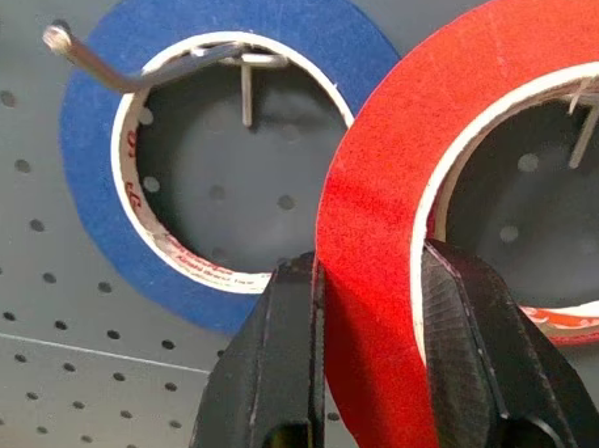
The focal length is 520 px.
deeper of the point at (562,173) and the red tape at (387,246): The point at (562,173).
